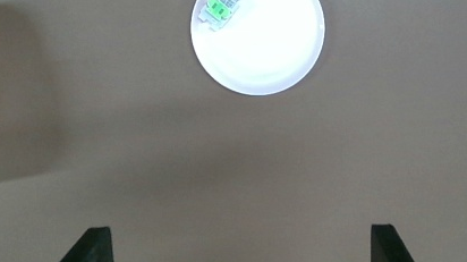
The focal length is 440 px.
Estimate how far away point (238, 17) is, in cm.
61.8
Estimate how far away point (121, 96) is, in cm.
63.6
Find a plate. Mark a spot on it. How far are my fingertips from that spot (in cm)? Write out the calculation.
Where the fingertips would meet: at (242, 234), depth: about 16.4 cm
Plate: at (270, 43), depth: about 62.0 cm
Ahead = object depth - fingertip depth = 62.0 - 16.4 = 45.6 cm
Right of the fingertips: about 0.9 cm
Down from the fingertips: about -10.3 cm
Total distance = sqrt(ahead^2 + right^2 + down^2) = sqrt(45.6^2 + 0.9^2 + (-10.3)^2) = 46.8 cm
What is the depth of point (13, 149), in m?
0.647
